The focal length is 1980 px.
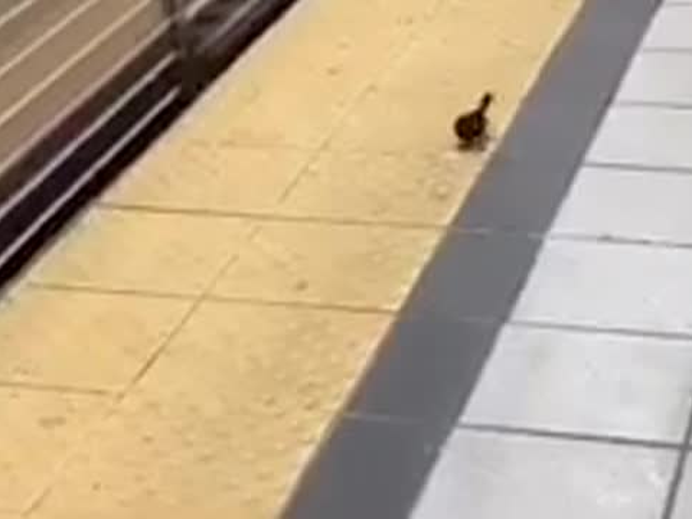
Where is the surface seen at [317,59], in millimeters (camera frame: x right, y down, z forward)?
(-51, -366, 3624)

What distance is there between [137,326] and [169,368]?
13 centimetres

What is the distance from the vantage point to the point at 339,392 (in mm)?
2571

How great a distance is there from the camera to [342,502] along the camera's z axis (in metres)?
2.34

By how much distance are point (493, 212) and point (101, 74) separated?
0.78 meters

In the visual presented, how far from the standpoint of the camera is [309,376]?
261cm

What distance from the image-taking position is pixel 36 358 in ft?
8.88

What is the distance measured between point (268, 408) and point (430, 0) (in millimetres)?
1536

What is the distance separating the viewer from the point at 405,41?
369 cm

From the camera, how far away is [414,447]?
7.98 ft

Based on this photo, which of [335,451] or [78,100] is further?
[78,100]

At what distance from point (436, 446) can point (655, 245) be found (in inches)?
24.0

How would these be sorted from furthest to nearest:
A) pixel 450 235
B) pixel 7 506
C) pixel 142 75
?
pixel 142 75
pixel 450 235
pixel 7 506

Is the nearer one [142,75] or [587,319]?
[587,319]

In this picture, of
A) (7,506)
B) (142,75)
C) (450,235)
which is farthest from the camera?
(142,75)

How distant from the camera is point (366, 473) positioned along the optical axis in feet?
7.83

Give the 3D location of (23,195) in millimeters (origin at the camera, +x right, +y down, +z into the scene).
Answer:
(-498, -99, 3064)

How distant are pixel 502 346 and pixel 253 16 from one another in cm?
139

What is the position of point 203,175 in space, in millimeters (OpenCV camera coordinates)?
(-232, -138, 3233)

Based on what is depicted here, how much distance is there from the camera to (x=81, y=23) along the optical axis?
3.31 meters

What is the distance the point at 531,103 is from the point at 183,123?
1.98 ft

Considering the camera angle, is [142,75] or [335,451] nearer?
[335,451]

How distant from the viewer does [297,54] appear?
3.67m
